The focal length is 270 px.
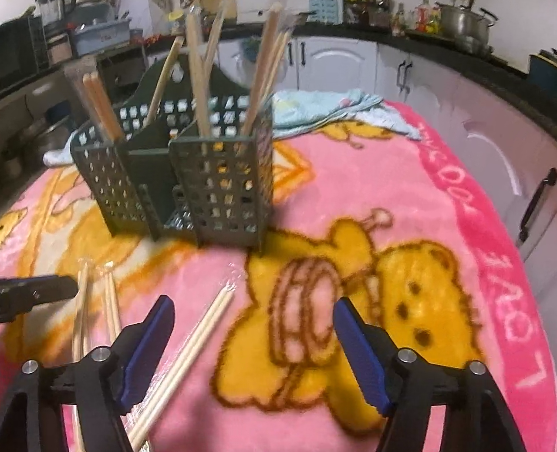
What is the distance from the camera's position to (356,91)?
554 millimetres

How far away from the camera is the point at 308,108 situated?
1.465 feet

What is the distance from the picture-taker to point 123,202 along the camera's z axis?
0.728 feet

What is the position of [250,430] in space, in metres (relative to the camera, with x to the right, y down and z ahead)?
(-0.014, 0.124, 0.126)

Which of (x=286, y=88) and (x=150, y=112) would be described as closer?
(x=150, y=112)

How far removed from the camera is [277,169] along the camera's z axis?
335 mm

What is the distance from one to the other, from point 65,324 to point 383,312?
0.270m

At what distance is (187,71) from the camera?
0.199m

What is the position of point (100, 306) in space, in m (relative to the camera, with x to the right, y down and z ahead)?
(-0.154, 0.070, 0.188)

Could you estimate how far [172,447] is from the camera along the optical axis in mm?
112

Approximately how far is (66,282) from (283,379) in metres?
0.175

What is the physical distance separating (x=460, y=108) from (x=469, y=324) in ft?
1.737

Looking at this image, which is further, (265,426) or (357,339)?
(265,426)

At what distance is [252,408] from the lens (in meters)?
0.138

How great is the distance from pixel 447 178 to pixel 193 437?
0.404 meters

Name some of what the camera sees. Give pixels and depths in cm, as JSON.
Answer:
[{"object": "holder", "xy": [212, 182], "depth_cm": 19.2}]

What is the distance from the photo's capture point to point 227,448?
116 mm

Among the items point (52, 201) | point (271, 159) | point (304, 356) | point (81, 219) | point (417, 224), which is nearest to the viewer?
point (304, 356)
